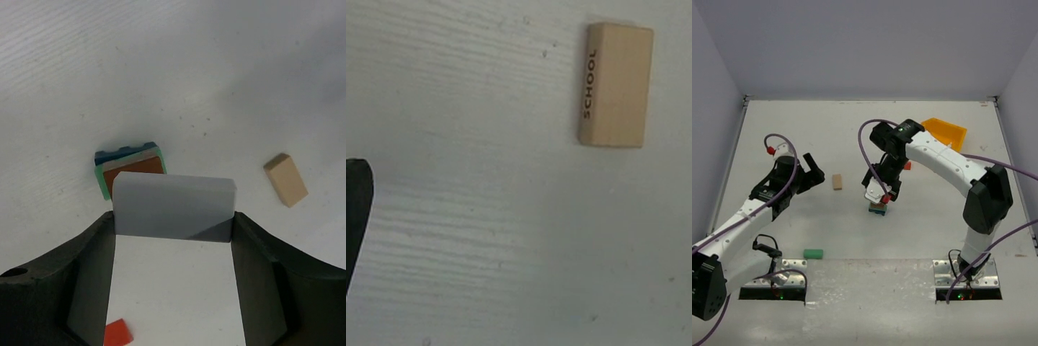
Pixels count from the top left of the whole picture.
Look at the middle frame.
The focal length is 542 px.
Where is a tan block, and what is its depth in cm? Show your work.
Location: (614, 83)
Endpoints: (610, 147), (621, 23)
Apparent span = sqrt((621 - 610)^2 + (147 - 23)^2) = 124 px
Physical span ≈ 6.0 cm
Depth = focal length * physical span / apparent span = 542 * 6.0 / 124 = 26.2 cm
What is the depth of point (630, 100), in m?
0.26
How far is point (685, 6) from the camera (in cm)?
28.9
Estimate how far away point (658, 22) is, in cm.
28.3
